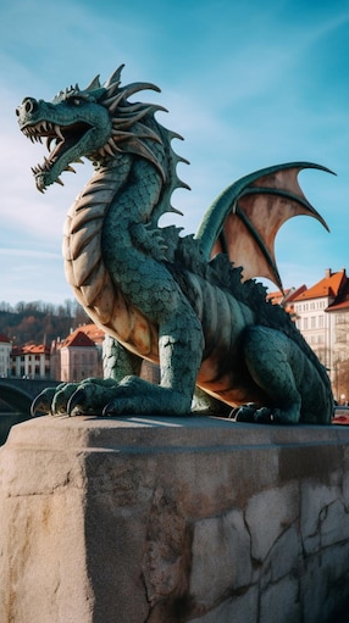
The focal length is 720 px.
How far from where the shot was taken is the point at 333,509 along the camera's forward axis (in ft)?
12.6

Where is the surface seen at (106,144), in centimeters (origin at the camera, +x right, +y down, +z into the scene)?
(-33, -81, 352)

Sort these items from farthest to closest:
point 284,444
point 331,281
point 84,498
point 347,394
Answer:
point 331,281 > point 347,394 > point 284,444 > point 84,498

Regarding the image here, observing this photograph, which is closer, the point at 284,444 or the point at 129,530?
the point at 129,530

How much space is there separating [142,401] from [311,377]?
6.39 ft

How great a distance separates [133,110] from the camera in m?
3.61

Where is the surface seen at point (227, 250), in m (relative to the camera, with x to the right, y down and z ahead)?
(0.35, -0.40, 4.79)

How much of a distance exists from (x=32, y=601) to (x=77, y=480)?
1.50 ft

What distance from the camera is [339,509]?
155 inches

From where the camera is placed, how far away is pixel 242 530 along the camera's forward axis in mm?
2803

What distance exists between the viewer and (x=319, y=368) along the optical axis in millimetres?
4690

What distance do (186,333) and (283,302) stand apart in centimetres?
213

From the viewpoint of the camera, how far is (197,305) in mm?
3554

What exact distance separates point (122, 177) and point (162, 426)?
1.48m

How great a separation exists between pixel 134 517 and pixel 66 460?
11.5 inches

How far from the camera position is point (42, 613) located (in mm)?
2300

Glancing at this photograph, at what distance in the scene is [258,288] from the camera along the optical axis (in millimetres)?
4391

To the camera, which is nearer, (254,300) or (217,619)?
(217,619)

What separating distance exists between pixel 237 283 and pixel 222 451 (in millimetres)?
1620

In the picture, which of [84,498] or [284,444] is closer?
[84,498]

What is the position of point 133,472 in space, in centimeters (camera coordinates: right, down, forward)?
(-13, 52, 233)

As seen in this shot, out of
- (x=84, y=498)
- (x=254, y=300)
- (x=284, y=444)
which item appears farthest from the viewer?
(x=254, y=300)

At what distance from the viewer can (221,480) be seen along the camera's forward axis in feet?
8.88
